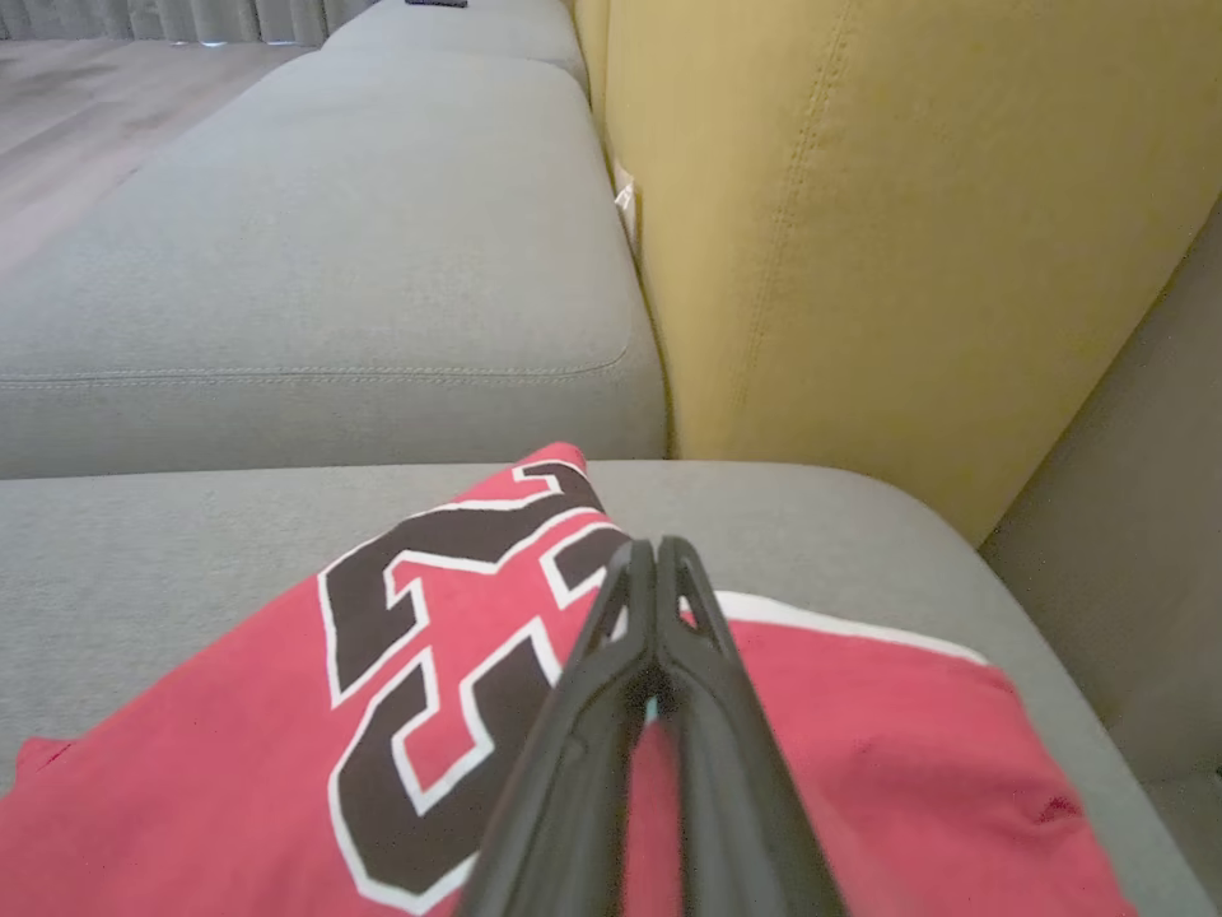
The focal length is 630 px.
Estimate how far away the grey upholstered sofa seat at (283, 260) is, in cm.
52.6
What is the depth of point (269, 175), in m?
0.612
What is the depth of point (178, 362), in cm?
43.4
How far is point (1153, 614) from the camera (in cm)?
46.1
